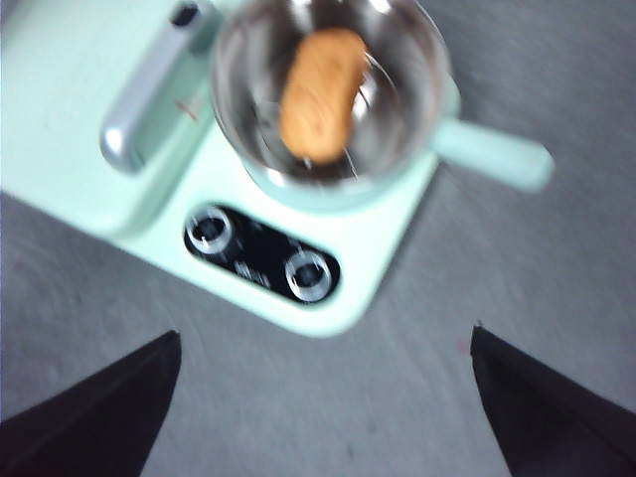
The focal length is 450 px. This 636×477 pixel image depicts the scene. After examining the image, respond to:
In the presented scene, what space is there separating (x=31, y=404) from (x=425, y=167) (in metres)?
0.397

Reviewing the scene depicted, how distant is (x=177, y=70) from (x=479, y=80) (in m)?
0.285

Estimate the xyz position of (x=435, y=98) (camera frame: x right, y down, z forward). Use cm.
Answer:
(6.9, -8.6, 28.1)

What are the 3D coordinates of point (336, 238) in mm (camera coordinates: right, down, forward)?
(8, 2, 359)

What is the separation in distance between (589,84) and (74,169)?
0.466 meters

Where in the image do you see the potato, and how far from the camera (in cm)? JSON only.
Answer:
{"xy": [318, 92], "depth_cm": 28.7}

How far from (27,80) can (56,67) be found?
0.080 ft

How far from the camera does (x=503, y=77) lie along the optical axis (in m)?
0.440

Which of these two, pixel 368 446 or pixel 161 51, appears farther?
pixel 368 446

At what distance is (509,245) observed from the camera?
1.357 ft

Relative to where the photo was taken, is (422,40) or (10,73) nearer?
(422,40)

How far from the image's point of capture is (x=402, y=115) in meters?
0.293

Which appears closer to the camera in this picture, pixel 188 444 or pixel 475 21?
pixel 188 444

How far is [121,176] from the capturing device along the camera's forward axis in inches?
13.07

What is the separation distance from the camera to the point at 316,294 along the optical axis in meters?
0.343

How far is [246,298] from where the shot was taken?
1.160 ft

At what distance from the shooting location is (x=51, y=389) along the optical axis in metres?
0.394

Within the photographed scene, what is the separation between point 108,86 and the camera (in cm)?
34.0
